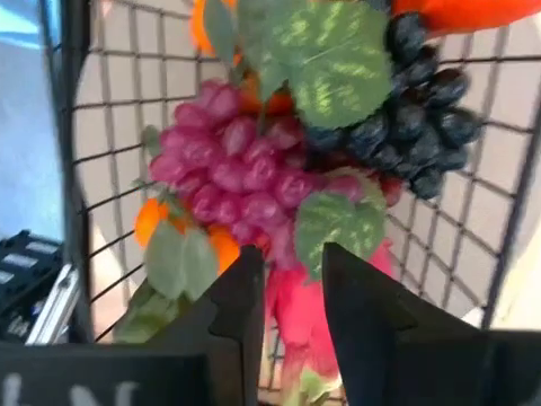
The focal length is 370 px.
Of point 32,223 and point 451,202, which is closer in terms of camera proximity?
point 451,202

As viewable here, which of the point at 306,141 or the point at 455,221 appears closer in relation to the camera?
the point at 306,141

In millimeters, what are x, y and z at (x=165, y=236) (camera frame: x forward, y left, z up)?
(218, 64, -20)

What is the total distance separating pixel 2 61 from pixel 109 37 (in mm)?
962

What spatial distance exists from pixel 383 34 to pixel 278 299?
0.16 meters

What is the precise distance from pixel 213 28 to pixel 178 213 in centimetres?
10.4

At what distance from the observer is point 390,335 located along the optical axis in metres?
0.06

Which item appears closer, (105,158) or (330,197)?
(330,197)

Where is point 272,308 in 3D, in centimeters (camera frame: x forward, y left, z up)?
(23.4, -0.1, -6.7)

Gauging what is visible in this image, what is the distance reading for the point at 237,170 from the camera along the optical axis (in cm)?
19.3

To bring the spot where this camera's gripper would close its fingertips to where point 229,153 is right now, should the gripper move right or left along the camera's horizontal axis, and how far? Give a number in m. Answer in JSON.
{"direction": "left", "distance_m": 0.028}

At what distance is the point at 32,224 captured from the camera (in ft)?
3.65

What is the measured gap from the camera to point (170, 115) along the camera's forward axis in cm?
29.4

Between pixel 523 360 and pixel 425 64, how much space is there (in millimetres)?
159

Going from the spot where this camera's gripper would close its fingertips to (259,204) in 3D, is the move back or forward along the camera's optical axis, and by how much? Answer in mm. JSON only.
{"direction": "forward", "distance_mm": 81}

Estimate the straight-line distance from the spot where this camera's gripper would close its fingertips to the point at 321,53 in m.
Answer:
0.09

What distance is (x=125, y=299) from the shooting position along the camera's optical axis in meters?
0.35

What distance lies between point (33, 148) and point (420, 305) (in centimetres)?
122.4

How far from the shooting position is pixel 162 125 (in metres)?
0.30

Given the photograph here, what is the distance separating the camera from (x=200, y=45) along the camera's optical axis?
0.705 feet

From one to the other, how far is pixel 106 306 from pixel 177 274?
196 millimetres

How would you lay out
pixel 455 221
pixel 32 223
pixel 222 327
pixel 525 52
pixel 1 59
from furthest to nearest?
pixel 32 223 > pixel 1 59 > pixel 455 221 > pixel 525 52 > pixel 222 327

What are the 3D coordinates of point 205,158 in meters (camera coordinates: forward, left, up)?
(0.198, 0.035, 0.024)

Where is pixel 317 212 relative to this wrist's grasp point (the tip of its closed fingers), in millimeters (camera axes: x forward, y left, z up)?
(74, -17, 14)

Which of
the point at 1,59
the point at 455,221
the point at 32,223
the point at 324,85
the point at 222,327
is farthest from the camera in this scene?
the point at 32,223

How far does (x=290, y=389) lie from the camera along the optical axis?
213mm

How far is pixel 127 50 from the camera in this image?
285 mm
